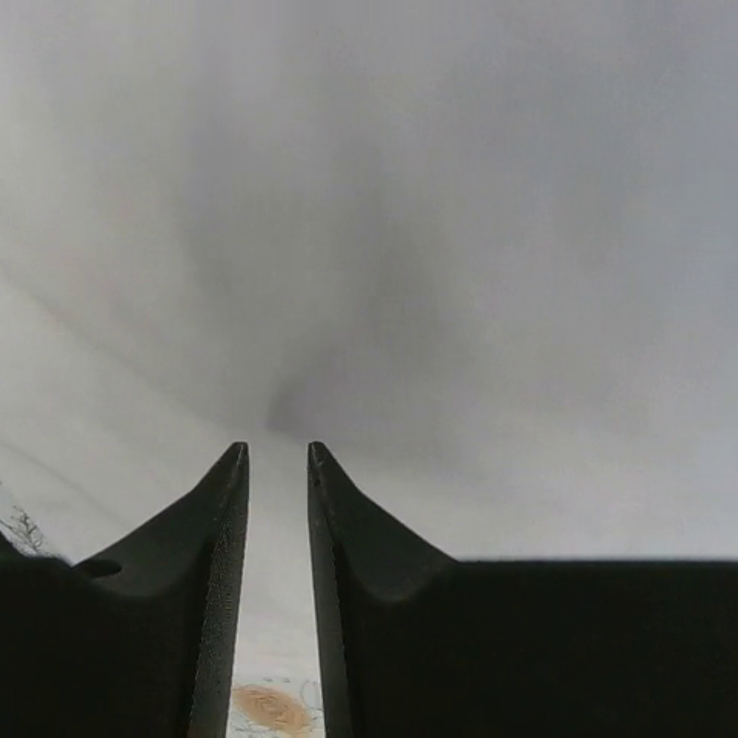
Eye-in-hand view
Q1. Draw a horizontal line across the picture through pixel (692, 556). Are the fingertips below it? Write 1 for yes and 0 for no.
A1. 0

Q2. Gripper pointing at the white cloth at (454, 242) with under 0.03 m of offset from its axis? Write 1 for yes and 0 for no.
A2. 0

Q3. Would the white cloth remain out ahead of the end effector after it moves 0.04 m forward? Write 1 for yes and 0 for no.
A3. 0

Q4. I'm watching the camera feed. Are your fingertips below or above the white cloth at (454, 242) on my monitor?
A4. below

